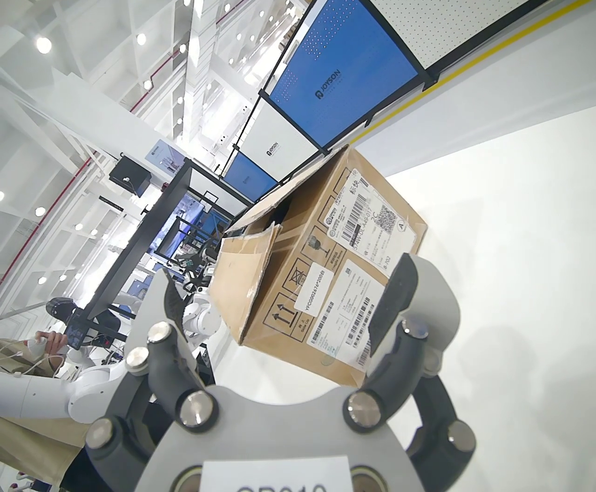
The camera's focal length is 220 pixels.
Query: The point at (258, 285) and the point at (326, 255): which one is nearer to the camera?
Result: the point at (258, 285)
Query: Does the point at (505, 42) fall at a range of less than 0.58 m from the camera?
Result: no
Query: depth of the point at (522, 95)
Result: around 1.01 m
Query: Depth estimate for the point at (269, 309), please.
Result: around 0.21 m
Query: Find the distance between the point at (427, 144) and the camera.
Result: around 1.46 m
